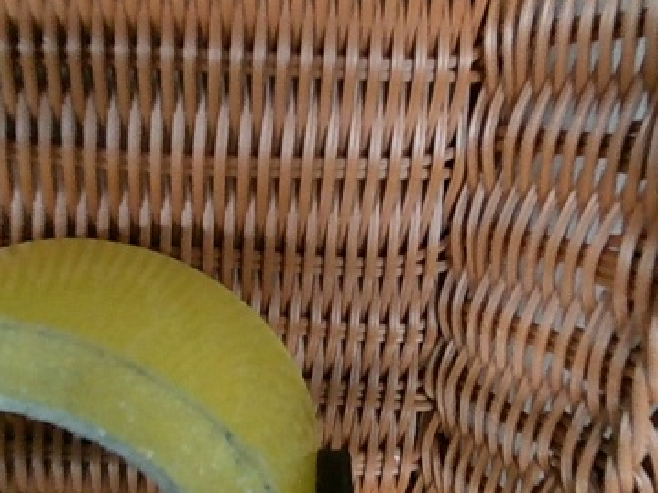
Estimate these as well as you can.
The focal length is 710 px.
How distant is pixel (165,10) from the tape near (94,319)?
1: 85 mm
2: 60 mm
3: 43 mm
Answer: 1
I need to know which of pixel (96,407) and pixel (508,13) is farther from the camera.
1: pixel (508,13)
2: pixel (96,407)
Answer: 1
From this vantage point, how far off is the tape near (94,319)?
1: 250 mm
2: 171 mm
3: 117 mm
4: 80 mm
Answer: 3
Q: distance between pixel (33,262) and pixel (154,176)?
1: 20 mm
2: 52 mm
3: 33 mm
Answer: 2
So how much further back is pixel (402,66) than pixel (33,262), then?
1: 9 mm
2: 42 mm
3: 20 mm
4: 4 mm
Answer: 2
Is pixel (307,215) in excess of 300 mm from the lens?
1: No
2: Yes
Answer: 1
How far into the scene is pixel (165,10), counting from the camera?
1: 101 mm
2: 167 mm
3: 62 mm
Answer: 2
